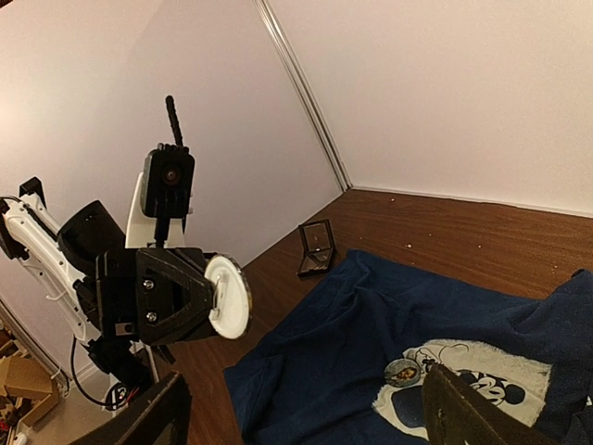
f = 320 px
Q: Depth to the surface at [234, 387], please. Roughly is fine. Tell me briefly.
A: The z-distance from the camera to the surface at [234, 387] is 428 mm.
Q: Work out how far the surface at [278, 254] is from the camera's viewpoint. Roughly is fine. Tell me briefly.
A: The distance from the camera to the surface at [278, 254] is 773 mm.
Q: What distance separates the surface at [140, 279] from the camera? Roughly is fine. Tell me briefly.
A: The surface at [140, 279] is at a depth of 188 mm.
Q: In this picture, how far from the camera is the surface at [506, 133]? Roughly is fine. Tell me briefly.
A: Measured from the camera, the surface at [506, 133] is 487 mm away.
